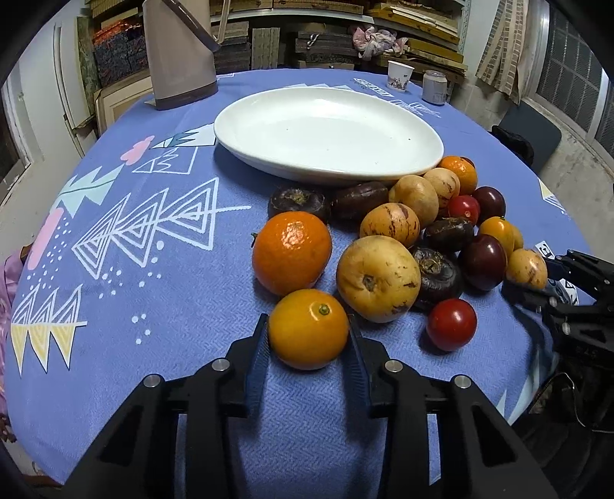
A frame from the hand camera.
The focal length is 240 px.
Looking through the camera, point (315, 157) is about 0.21 metres away.
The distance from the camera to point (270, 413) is 0.10 metres.
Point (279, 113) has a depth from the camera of 0.28 metres.
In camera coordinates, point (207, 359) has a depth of 0.11 metres.
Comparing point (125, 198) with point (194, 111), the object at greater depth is point (194, 111).
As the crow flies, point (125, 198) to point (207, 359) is 0.20 metres.
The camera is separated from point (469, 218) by 0.15 metres.
